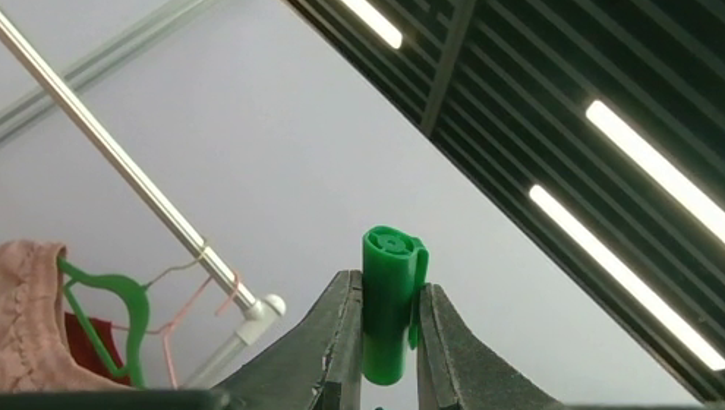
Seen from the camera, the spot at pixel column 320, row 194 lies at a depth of 0.931 meters.
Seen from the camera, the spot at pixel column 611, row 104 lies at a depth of 2.215 meters.
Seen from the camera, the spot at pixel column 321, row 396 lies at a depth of 0.078 meters.
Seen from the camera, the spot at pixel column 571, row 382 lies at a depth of 0.852 meters.
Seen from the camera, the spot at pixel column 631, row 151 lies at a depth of 2.240 meters.
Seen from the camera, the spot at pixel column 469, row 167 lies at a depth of 3.349 meters.
